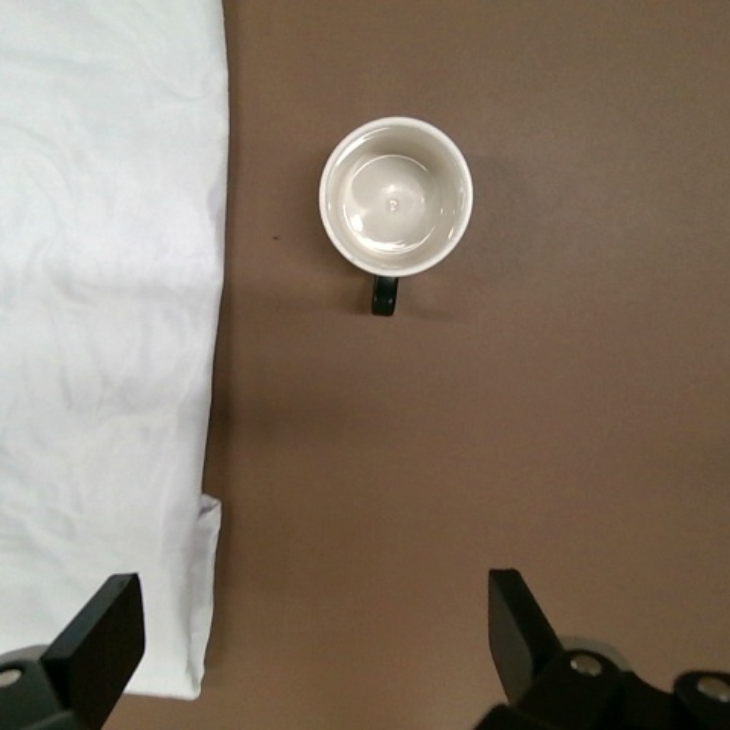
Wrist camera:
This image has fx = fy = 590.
pointing at the cup: required horizontal and vertical move
A. left: 4.5 centimetres, then up: 16.3 centimetres
B. left: 4.5 centimetres, then down: 16.3 centimetres
C. right: 4.5 centimetres, then up: 16.3 centimetres
D. right: 4.5 centimetres, then down: 16.3 centimetres
C
How would the gripper need to translate, in its own coordinates, for its tips to touch the cloth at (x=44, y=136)?
A. right: 22.2 centimetres, then up: 20.2 centimetres, then forward: 30.7 centimetres
B. left: 22.2 centimetres, then down: 20.2 centimetres, then forward: 30.7 centimetres
C. right: 22.2 centimetres, then down: 20.2 centimetres, then forward: 30.7 centimetres
D. left: 22.2 centimetres, then up: 20.2 centimetres, then forward: 30.7 centimetres
D
how much to move the arm left or right and up or down so it lines up with the black handle
A. right: 3.6 centimetres, then up: 8.8 centimetres
B. right: 3.6 centimetres, then down: 8.8 centimetres
C. left: 3.6 centimetres, then up: 8.8 centimetres
D. left: 3.6 centimetres, then down: 8.8 centimetres
A
How far ahead of the fingertips, in the direction they point, is the cup?
A. 28.9 centimetres
B. 12.8 centimetres
C. 19.3 centimetres
D. 43.4 centimetres
A
how far is the black handle in front of gripper along the direction its pointing
A. 14.4 centimetres
B. 26.3 centimetres
B
